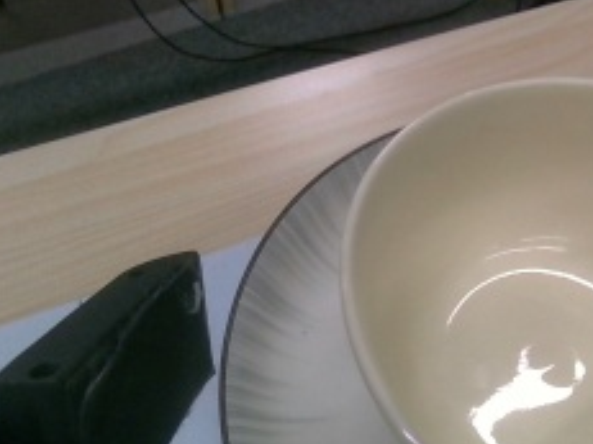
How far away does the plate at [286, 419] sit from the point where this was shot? 155 mm
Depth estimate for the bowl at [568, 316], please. 170 mm
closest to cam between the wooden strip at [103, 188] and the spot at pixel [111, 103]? the wooden strip at [103, 188]
